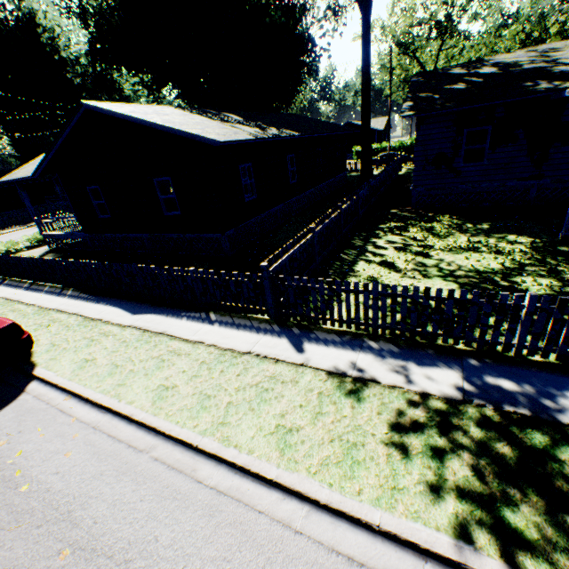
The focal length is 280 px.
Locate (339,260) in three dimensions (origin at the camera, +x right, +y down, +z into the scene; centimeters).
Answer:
(201, -87, 1045)

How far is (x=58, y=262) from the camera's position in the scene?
11.2 m

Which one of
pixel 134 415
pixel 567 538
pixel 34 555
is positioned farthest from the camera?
pixel 134 415

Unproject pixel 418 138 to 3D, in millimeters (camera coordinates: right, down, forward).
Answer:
(6581, -7193, 13992)

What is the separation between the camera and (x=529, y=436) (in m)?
3.80

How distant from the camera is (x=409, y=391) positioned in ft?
15.5

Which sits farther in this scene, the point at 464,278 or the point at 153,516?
the point at 464,278

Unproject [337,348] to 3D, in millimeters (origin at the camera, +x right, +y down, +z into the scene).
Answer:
(1103, 1344, 5934)

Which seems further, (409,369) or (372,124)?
(372,124)

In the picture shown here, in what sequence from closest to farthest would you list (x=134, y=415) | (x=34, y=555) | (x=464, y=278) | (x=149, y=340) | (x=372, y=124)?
(x=34, y=555) → (x=134, y=415) → (x=149, y=340) → (x=464, y=278) → (x=372, y=124)

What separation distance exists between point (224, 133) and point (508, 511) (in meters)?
12.3

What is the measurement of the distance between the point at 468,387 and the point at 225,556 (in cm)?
419

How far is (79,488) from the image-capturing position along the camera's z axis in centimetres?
412

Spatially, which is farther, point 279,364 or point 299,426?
point 279,364

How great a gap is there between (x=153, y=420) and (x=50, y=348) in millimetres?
4718

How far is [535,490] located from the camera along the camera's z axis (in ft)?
10.7

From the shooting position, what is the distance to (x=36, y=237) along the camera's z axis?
66.9 ft

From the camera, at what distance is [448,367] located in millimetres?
5074

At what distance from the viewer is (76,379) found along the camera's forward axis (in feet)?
20.3

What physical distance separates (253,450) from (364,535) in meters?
1.71

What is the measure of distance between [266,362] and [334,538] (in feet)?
10.1

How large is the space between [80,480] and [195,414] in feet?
5.80

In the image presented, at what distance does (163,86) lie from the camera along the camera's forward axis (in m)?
27.8
